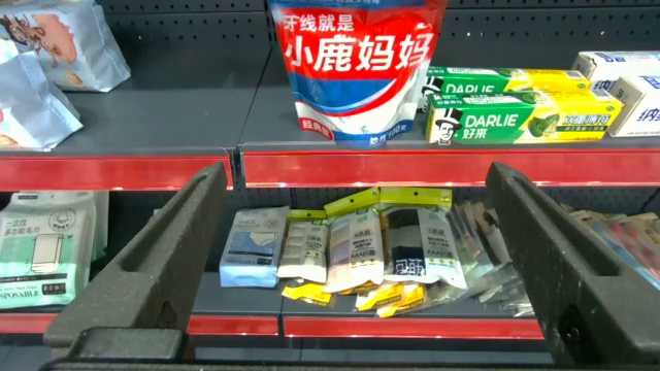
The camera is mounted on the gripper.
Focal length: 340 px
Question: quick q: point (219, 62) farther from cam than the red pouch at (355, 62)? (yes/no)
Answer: yes

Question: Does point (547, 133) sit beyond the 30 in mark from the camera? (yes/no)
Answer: no

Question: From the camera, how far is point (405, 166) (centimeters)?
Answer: 35.7 cm

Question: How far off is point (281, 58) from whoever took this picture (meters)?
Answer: 0.542 m

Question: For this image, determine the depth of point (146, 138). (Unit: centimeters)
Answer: 38.4 cm

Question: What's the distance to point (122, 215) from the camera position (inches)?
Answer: 33.1 in

